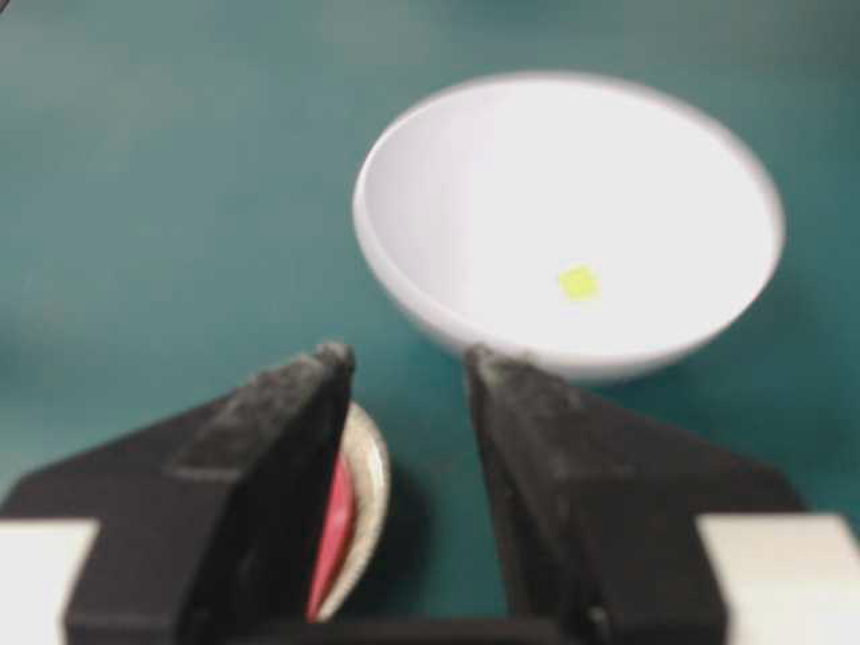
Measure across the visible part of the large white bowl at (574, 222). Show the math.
Real span ≈ 15.1 cm
Opposite edges: (360, 173), (772, 271)
Apparent span = √((772 − 360)² + (271 − 173)²) = 423 px
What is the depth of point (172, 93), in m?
0.475
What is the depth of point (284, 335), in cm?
36.5
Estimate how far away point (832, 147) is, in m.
0.451
